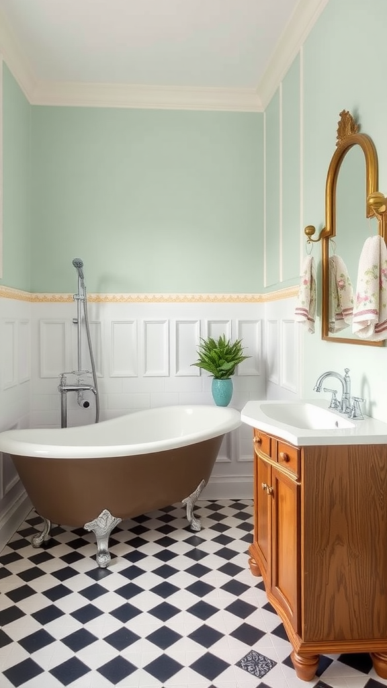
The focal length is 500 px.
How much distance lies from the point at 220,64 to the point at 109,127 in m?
0.93

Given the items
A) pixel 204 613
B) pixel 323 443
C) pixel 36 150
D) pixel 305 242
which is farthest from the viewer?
pixel 36 150

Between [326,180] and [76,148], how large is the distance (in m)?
2.09

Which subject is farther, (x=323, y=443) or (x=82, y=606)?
(x=82, y=606)

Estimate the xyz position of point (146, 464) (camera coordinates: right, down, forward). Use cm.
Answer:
(-26, 67, 276)

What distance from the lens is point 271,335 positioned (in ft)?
12.2

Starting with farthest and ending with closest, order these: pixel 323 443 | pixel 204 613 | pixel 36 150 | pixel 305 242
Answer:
1. pixel 36 150
2. pixel 305 242
3. pixel 204 613
4. pixel 323 443

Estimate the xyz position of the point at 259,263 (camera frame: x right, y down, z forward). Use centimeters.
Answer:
(51, -63, 389)

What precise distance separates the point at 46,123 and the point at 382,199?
284 cm

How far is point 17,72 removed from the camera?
10.8 ft

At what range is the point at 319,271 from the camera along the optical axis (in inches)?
105

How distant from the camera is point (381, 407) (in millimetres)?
2023

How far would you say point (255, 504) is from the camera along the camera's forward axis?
8.29 ft

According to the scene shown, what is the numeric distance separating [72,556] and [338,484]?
5.68 ft

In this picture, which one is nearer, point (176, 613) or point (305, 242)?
point (176, 613)

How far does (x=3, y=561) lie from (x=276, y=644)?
5.21 ft

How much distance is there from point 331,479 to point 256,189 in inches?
105

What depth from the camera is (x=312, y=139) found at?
2.79 meters

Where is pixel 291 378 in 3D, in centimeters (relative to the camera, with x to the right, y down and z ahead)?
(63, 22, 323)

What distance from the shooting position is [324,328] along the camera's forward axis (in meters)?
2.59

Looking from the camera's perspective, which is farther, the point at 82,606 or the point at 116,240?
the point at 116,240

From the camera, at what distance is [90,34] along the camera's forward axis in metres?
3.02

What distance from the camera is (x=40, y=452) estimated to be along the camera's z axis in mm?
2564
